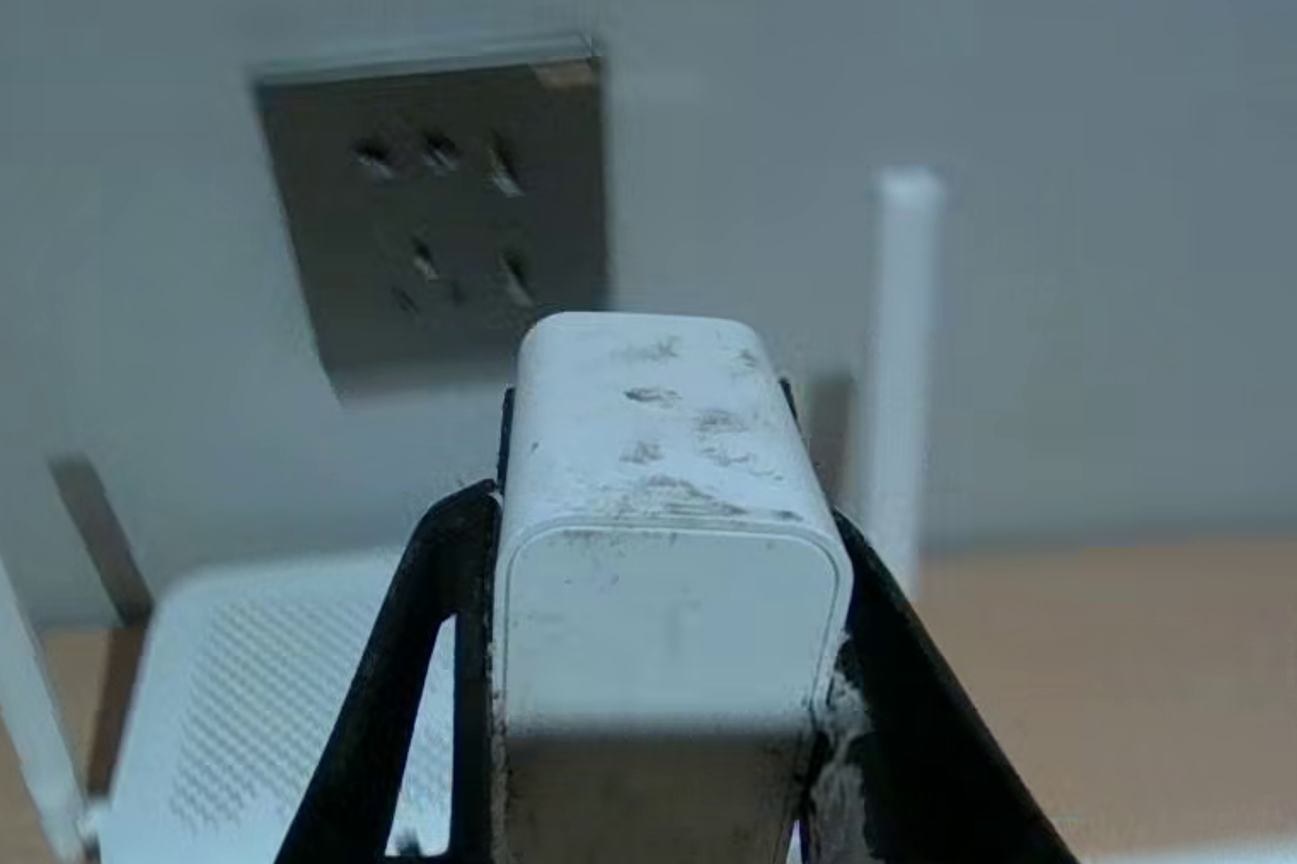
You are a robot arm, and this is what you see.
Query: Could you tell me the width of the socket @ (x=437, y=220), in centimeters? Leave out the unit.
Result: 8.2
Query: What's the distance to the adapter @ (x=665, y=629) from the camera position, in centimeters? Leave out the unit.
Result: 9.7
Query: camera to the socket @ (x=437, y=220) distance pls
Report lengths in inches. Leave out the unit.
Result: 11.1
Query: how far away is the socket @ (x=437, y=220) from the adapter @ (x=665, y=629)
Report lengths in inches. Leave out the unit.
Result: 8.3
